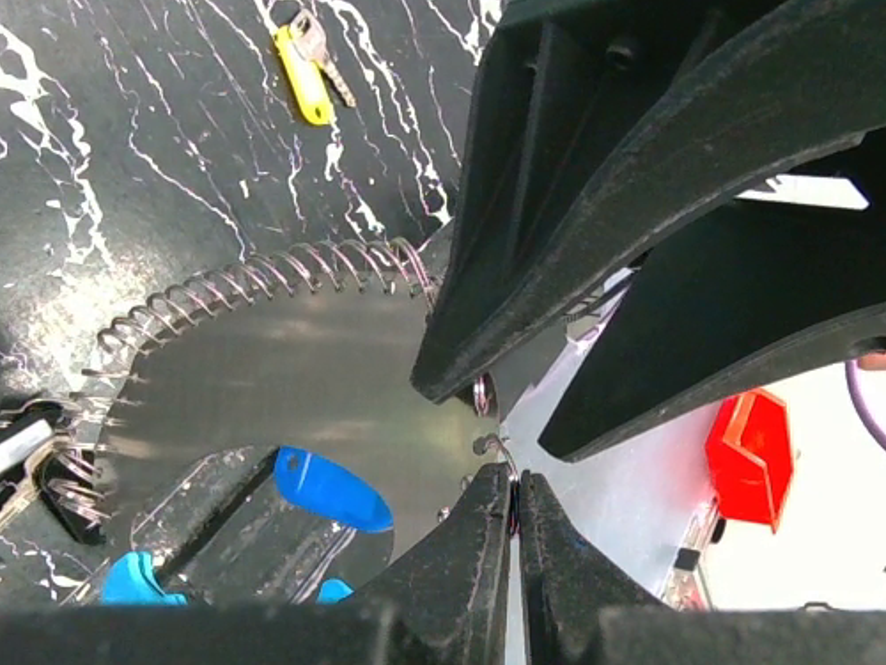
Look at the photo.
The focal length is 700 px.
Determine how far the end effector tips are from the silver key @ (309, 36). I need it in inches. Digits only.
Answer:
12
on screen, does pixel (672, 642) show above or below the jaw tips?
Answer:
Below.
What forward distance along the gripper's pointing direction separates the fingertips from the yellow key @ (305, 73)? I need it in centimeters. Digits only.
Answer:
28
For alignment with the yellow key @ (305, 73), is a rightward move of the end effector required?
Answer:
No.
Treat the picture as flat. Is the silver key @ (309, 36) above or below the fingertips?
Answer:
Above.
